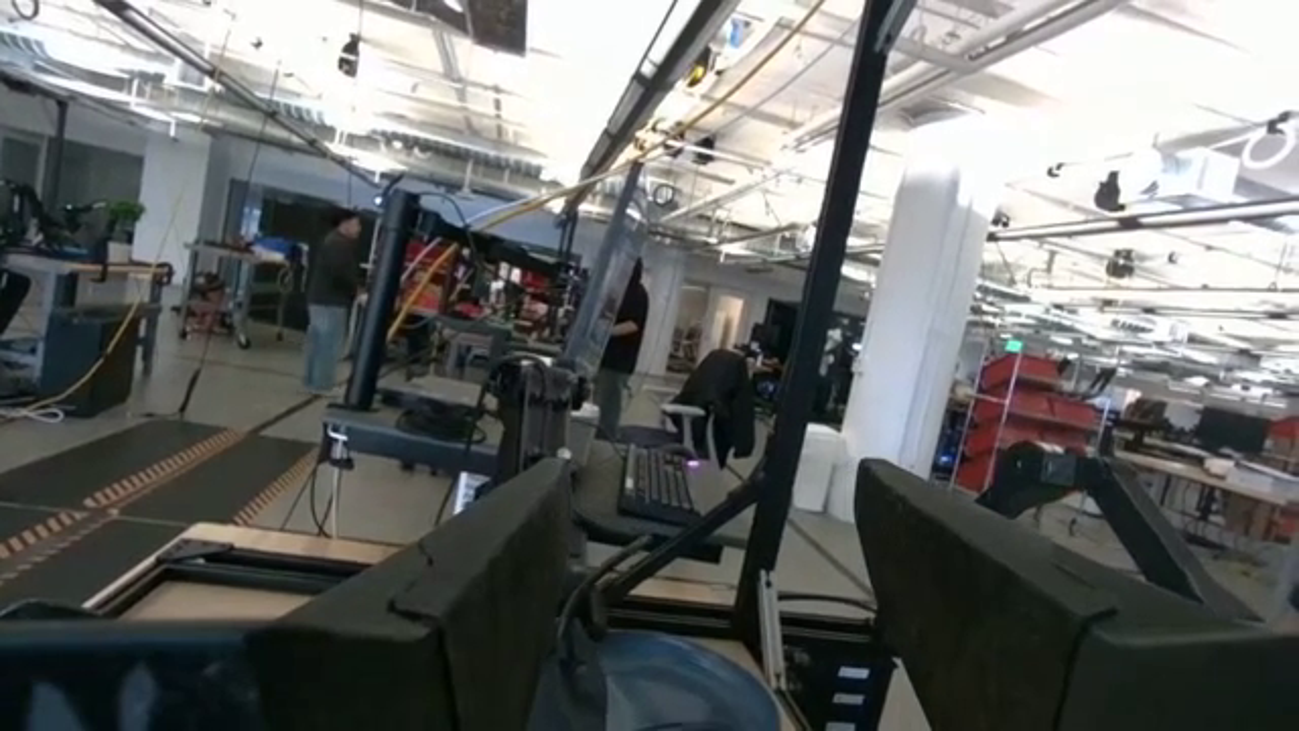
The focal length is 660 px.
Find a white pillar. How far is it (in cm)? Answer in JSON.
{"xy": [948, 191], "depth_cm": 396.0}
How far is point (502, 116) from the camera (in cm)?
540.5
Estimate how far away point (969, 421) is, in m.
5.027
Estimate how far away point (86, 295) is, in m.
3.775
